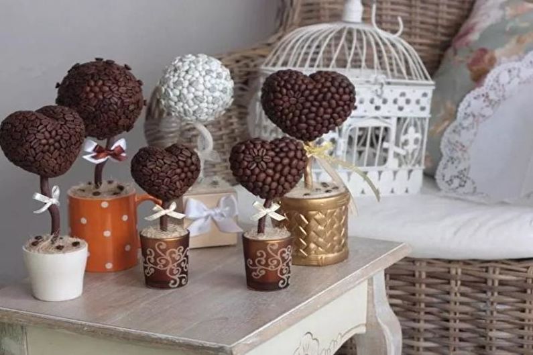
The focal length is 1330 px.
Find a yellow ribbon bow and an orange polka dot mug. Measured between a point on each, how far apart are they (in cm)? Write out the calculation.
Yellow ribbon bow: pixel (332, 171), depth ≈ 186.1 cm
Orange polka dot mug: pixel (107, 229), depth ≈ 175.3 cm
Difference in the image plane ≈ 31.0 cm
Depth difference = 186.1 - 175.3 = 10.8 cm
Total distance = sqrt(difference in the image plane^2 + depth difference^2) = sqrt(31.0^2 + 10.8^2) = 32.8 cm
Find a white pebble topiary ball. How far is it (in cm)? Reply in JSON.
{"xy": [196, 88], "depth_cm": 179.1}
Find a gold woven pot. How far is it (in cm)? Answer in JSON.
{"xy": [318, 228], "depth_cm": 178.2}
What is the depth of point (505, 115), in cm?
233.4
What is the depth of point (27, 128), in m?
1.576
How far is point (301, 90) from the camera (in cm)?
173.7
